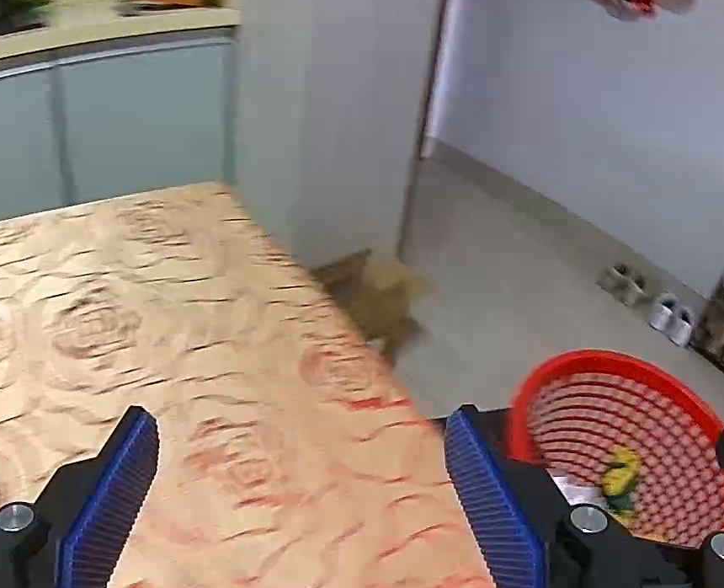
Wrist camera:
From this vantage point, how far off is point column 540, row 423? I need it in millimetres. ~388 mm
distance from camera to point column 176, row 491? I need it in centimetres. ~23.4 cm
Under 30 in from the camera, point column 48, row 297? yes
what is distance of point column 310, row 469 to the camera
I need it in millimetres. ~260 mm
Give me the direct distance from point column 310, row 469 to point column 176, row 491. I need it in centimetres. ~7.0 cm
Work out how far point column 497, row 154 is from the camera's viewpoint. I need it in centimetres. ~225.8 cm
